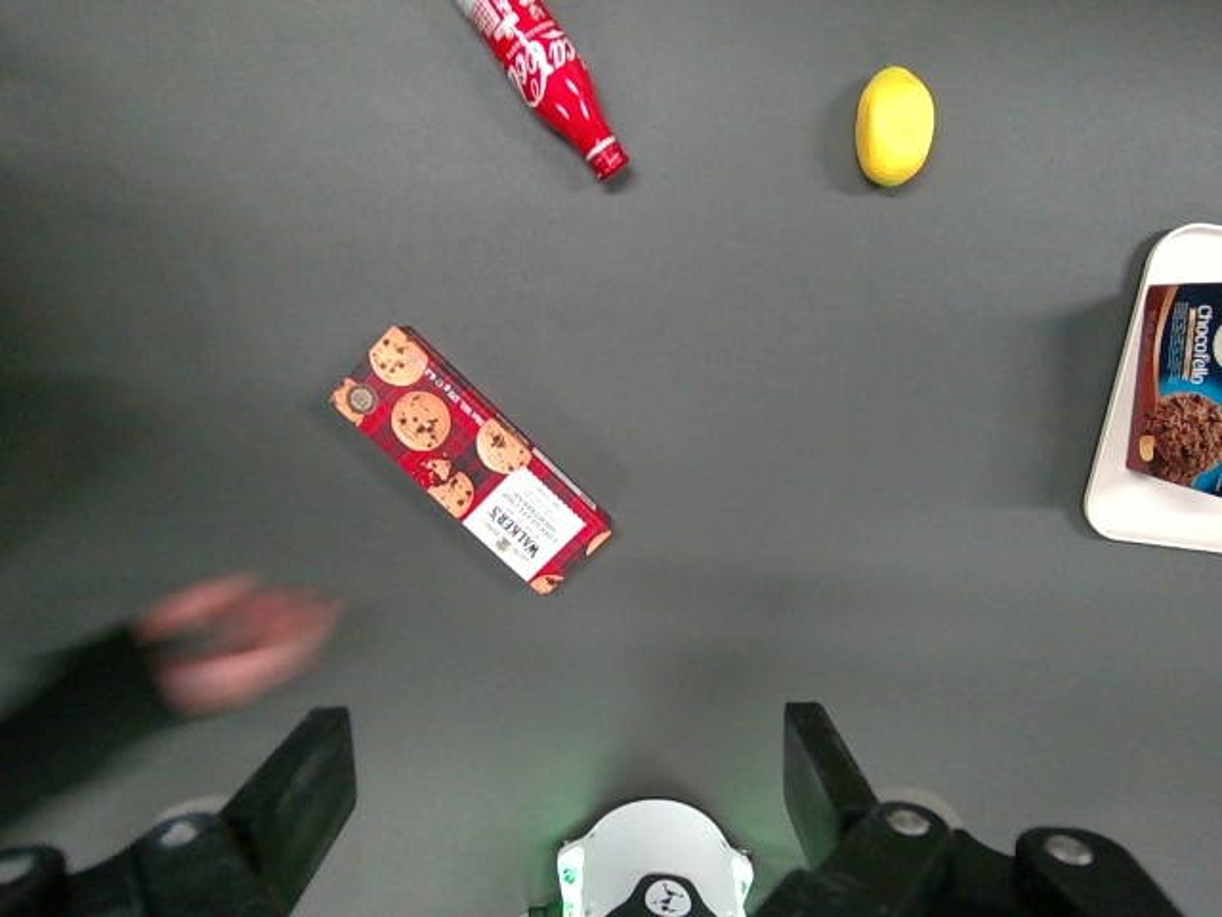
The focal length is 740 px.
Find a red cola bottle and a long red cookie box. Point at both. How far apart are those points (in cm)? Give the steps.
Red cola bottle: at (552, 77), depth ≈ 51.1 cm
Long red cookie box: at (468, 459), depth ≈ 57.7 cm
Gap across the image ≈ 27.3 cm
Depth gap = 57.7 - 51.1 = 6.6 cm
Distance = √(gap across the image² + depth gap²) = √(27.3² + 6.6²) = 28.1 cm
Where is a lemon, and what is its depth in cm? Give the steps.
Pixel: (894, 127)
Edges: (854, 127), (934, 127)
Apparent span = 934 - 854 = 80 px
Physical span ≈ 5.4 cm
Distance from the camera = focal length · physical span / apparent span = 740 · 5.4 / 80 = 50.0 cm
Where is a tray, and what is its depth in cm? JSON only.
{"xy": [1125, 501], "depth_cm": 61.8}
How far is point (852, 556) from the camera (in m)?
0.640
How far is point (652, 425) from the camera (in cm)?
61.3
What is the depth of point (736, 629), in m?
0.659
